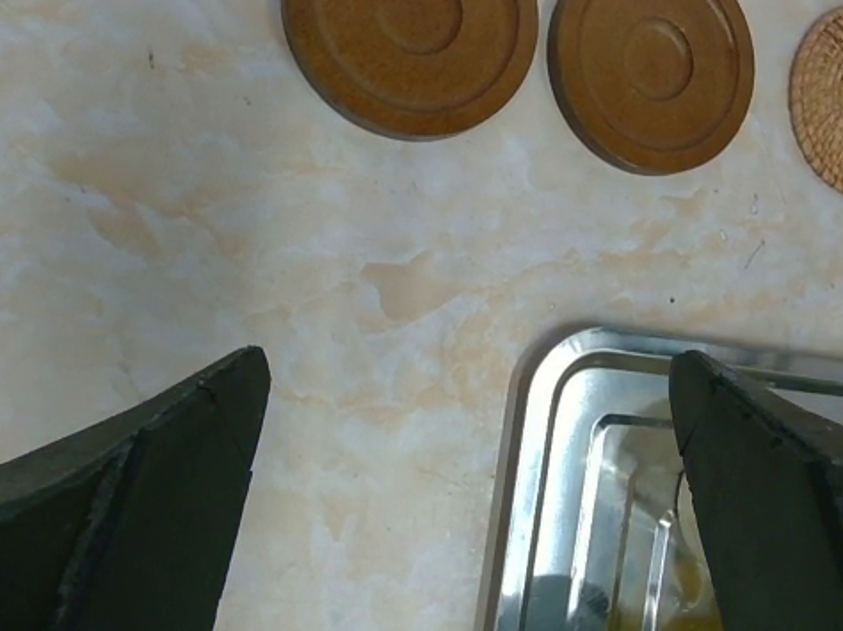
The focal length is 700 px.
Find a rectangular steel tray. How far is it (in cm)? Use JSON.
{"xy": [591, 580], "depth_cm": 32.9}
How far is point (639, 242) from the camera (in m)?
0.34
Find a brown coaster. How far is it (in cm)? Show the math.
Pixel: (409, 7)
Endpoints: (283, 6), (536, 6)
Apparent span = 536 - 283 = 253 px
Physical span ~ 10.8 cm
Distance from the camera = focal length * physical span / apparent span = 700 * 10.8 / 253 = 29.9 cm
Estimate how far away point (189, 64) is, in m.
0.27
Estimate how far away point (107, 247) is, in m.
0.26
